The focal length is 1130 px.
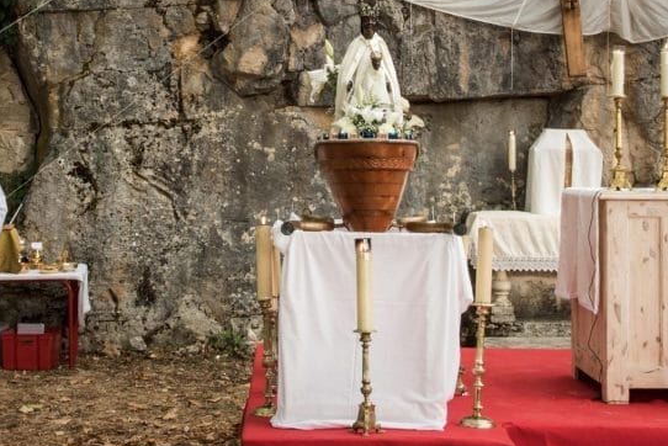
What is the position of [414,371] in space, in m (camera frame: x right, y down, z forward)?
(0.35, 0.65, 5.03)

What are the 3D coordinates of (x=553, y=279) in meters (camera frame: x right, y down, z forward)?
(1.99, 0.50, 10.29)

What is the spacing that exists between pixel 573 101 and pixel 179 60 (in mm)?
3852

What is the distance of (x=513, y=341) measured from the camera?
9313 mm

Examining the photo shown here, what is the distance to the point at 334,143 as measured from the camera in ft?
17.8

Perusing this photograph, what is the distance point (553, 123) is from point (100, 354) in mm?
4894

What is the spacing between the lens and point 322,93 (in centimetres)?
651

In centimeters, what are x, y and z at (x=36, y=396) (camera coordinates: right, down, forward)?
(-235, 136, 897)

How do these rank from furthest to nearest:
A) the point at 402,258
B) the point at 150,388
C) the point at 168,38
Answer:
the point at 168,38, the point at 150,388, the point at 402,258

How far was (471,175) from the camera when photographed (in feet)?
36.3

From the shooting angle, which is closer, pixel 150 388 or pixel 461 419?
pixel 461 419

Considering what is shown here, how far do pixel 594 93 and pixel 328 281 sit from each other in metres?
6.51

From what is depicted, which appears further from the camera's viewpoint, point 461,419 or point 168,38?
point 168,38

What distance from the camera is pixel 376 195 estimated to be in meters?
5.41

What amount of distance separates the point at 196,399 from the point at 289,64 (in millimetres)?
3537

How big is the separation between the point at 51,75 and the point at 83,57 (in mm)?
360

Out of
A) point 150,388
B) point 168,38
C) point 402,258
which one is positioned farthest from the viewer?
point 168,38

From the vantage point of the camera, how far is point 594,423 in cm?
504

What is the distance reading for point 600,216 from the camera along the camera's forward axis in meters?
5.65

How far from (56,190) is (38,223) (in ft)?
1.17

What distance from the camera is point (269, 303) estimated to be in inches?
214

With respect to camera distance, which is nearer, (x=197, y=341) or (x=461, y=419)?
(x=461, y=419)

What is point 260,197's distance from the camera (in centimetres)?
1079
